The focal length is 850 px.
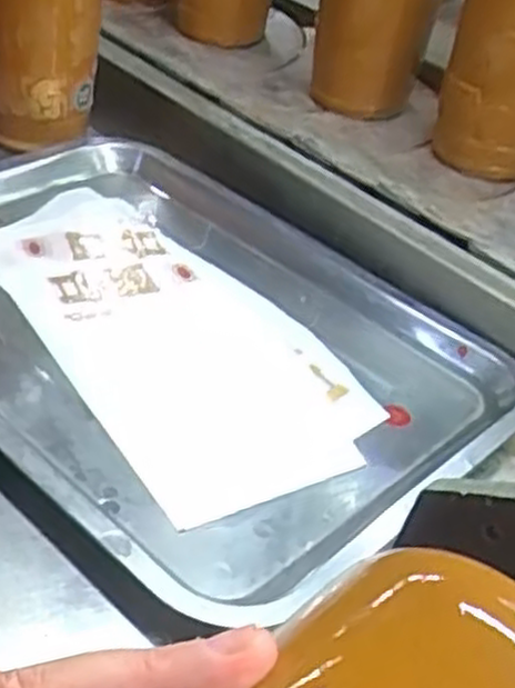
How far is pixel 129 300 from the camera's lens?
1.620 ft

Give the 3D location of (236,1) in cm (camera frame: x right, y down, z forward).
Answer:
(-2.1, -30.2, 79.6)

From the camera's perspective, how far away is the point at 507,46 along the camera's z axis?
0.596 meters

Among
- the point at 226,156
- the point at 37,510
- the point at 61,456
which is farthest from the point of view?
the point at 226,156

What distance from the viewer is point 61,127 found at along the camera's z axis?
617mm

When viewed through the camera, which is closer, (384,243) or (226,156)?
(384,243)

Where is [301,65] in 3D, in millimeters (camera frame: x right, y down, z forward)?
(35, -237, 769)

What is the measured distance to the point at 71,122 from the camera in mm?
619

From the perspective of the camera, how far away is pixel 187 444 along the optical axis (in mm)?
433

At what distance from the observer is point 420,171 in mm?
631

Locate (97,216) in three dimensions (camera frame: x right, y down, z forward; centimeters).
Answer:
(-10.6, -8.3, 55.9)

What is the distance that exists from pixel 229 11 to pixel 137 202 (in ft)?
0.989

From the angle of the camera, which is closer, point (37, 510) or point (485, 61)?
point (37, 510)

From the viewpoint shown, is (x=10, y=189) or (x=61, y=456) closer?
(x=61, y=456)

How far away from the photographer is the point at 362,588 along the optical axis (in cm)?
18.5

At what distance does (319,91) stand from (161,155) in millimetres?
161

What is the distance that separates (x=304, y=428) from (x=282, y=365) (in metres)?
0.047

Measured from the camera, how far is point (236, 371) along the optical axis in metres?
0.465

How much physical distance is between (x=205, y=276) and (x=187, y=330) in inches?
2.24

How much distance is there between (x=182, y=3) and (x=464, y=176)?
327mm

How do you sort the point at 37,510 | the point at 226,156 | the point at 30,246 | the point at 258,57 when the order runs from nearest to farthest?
the point at 37,510 → the point at 30,246 → the point at 226,156 → the point at 258,57

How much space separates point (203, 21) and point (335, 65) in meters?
0.170

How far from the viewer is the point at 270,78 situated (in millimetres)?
733
